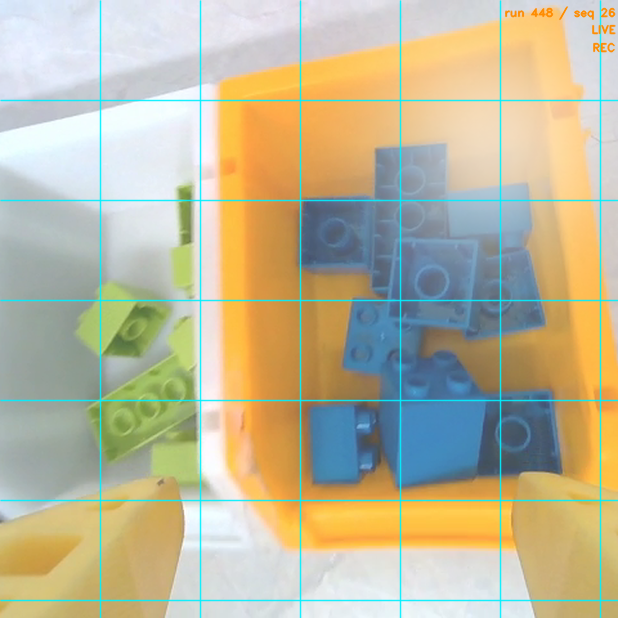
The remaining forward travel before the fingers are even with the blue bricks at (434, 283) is 11.0 centimetres.
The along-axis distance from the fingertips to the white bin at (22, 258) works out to 14.5 centimetres.
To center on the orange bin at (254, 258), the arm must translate left.
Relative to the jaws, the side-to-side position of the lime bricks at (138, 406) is 10.0 centimetres to the left.
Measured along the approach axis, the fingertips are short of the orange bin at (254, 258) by 10.1 centimetres.
